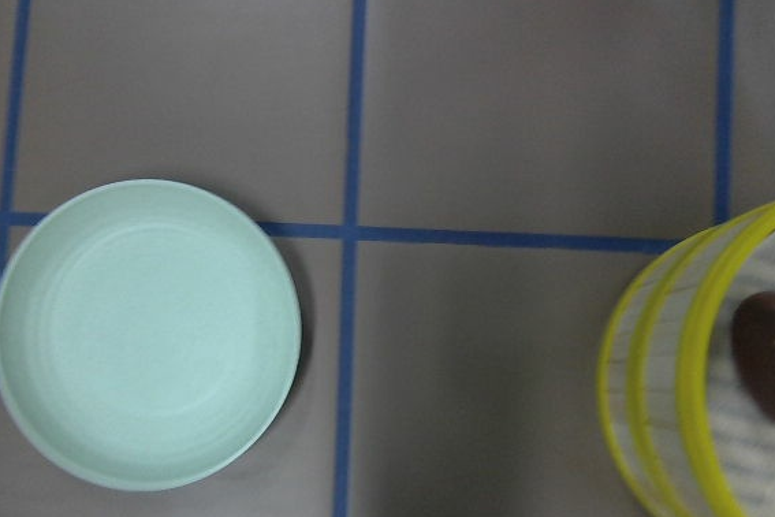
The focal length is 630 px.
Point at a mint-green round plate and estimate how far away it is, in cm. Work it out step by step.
Location: (145, 337)
Endpoints: (145, 181), (145, 490)
Apparent span = 490 - 181 = 309 px
Physical span: about 19.9 cm
Distance = focal length * physical span / apparent span = 630 * 19.9 / 309 = 40.6 cm
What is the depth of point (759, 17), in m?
0.430
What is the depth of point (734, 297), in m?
0.317
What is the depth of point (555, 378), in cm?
41.9
